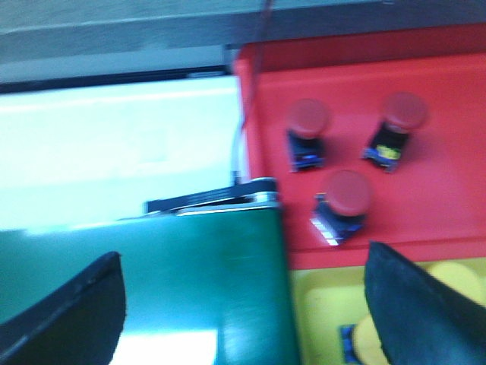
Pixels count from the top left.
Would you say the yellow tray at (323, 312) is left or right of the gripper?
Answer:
Right
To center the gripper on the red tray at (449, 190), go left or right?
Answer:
Right
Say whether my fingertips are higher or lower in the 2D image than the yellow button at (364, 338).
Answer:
Higher
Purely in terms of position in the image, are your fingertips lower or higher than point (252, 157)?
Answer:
Lower
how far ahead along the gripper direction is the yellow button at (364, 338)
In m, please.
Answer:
0.09 meters
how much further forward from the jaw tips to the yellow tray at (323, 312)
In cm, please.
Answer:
16 centimeters
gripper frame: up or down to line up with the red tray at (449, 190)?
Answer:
Down
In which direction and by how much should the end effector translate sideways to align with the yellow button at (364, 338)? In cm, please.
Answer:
8 centimeters right
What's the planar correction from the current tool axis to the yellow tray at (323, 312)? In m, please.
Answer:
0.07 meters right, then 0.15 meters down
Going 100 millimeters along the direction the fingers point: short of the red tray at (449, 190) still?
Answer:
Yes
